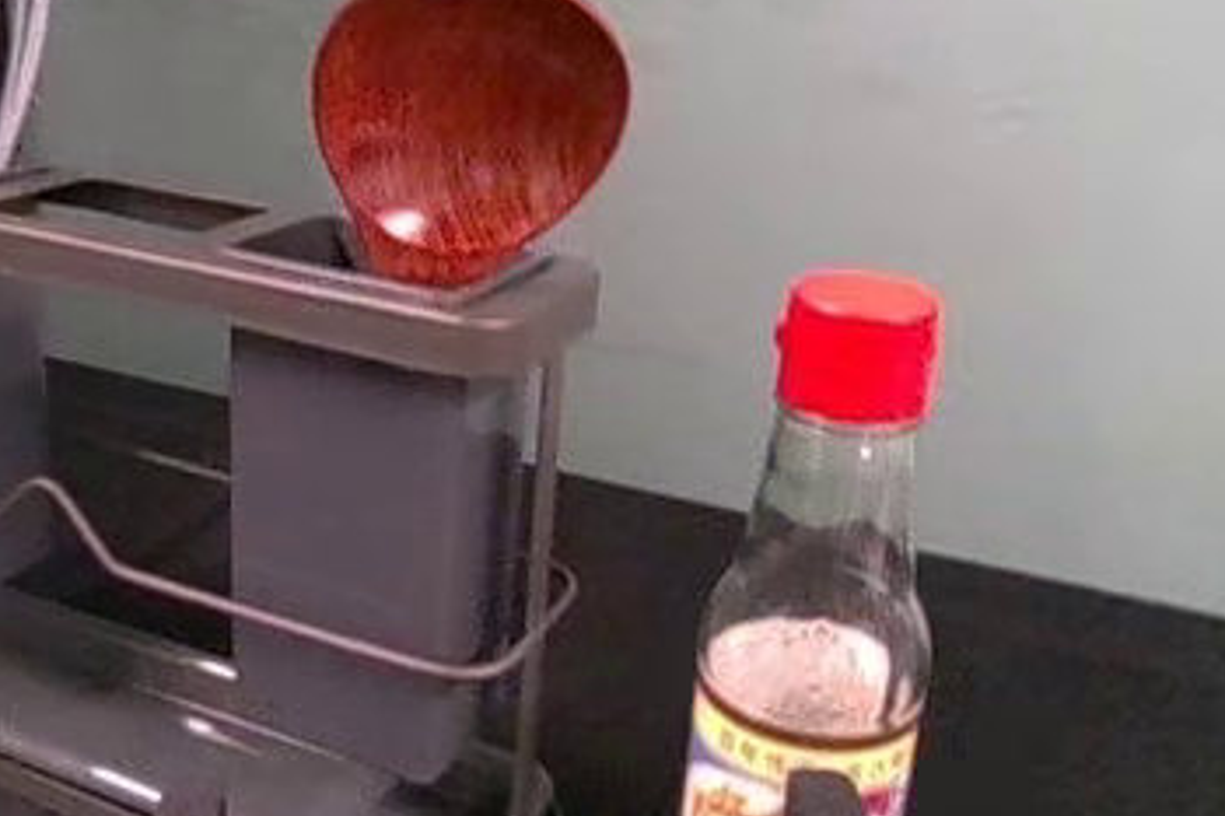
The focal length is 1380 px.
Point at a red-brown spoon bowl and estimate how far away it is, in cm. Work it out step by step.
Pixel: (470, 82)
Opposite edges: (331, 168), (622, 47)
Size in pixels = sqrt((622 - 331)^2 + (168 - 47)^2) = 315 px
Physical size: about 6.4 cm
Distance from the camera = focal length * physical size / size in pixels = 1380 * 6.4 / 315 = 28.0 cm
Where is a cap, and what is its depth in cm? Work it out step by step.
Pixel: (859, 330)
Opposite edges: (782, 346), (936, 346)
Size in pixels = 936 - 782 = 154 px
Physical size: about 2.6 cm
Distance from the camera = focal length * physical size / size in pixels = 1380 * 2.6 / 154 = 23.3 cm
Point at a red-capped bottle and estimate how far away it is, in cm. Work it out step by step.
Pixel: (813, 635)
Opposite edges: (700, 642), (929, 675)
Size in pixels = sqrt((929 - 700)^2 + (675 - 642)^2) = 231 px
Physical size: about 4.3 cm
Distance from the camera = focal length * physical size / size in pixels = 1380 * 4.3 / 231 = 25.7 cm
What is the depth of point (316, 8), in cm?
91.8
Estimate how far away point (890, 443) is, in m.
0.245
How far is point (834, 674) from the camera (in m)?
0.255
